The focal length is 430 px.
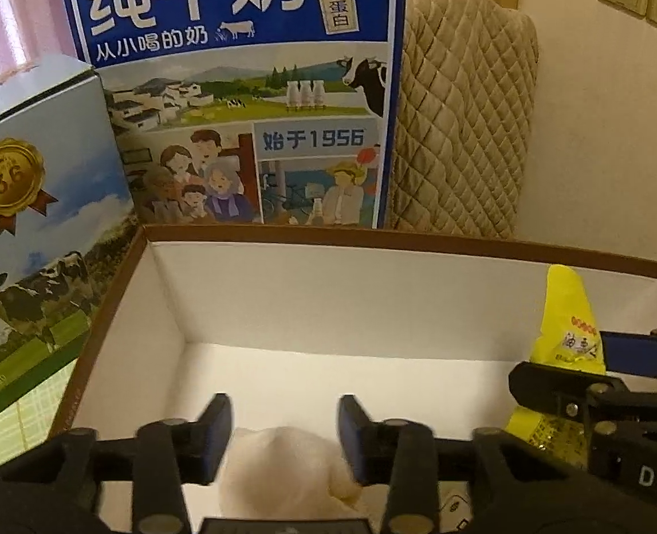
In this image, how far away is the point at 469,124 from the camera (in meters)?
0.571

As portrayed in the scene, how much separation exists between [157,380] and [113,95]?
205 millimetres

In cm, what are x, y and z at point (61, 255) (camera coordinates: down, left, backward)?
(-1.0, 17.6, -24.3)

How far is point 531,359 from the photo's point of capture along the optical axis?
0.543ft

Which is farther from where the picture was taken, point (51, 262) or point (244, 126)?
point (244, 126)

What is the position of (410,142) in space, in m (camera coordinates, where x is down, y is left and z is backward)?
(-0.151, -0.101, -0.498)

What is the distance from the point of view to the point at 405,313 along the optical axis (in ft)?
0.887

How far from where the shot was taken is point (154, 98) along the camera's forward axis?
272mm

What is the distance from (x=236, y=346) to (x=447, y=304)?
0.156 metres

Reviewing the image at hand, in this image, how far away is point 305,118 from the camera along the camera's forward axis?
302mm

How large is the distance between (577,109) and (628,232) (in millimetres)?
231

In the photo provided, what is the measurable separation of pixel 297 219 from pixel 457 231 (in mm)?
402

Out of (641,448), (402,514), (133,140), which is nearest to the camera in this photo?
(402,514)

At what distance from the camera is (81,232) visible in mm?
248

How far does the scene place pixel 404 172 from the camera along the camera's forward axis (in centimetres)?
51.4

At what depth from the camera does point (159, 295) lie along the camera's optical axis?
253 millimetres

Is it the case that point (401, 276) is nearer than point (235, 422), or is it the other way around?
point (401, 276)
